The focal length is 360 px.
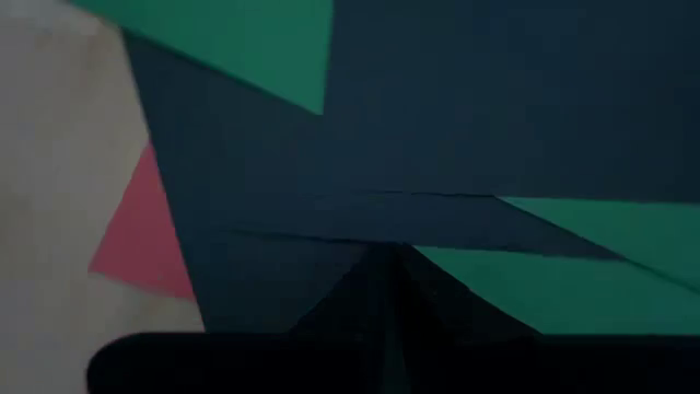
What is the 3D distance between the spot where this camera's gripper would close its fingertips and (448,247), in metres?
0.022

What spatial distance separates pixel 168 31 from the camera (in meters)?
0.130

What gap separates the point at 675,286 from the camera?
0.108 metres

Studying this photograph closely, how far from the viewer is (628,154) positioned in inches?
4.67

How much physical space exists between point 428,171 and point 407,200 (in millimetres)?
12

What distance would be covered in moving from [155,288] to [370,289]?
7.8 cm

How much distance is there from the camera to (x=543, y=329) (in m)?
0.106

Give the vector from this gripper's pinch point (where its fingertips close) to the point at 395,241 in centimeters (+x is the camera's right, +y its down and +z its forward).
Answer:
(0.4, -0.5, 0.5)

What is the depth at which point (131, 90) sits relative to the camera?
0.133 meters

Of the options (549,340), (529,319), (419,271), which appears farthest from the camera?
(529,319)

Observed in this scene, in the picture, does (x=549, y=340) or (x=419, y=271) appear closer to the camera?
(x=549, y=340)

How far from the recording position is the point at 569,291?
109mm

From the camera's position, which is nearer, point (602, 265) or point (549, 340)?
point (549, 340)

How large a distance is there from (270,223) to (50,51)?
11.5cm

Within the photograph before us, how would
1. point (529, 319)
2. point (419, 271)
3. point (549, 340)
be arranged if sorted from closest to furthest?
point (549, 340) → point (419, 271) → point (529, 319)

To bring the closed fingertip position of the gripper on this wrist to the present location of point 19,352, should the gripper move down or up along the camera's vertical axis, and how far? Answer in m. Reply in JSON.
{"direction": "down", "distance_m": 0.029}

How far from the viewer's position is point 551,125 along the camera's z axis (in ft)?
0.399

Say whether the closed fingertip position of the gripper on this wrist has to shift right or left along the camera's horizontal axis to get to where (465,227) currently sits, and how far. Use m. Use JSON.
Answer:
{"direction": "right", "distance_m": 0.027}

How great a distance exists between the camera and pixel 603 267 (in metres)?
0.110

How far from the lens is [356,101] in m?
0.124

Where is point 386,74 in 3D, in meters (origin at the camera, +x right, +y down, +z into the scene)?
(0.013, -0.044, 0.126)

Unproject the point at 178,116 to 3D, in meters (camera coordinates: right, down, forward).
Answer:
(-0.060, -0.029, 0.124)

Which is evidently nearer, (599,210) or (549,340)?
(549,340)

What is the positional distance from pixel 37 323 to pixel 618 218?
0.189 metres

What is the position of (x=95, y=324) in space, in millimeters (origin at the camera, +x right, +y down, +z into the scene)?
(-80, 40, 110)

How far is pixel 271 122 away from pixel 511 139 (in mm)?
83

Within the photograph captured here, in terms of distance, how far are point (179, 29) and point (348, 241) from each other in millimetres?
100
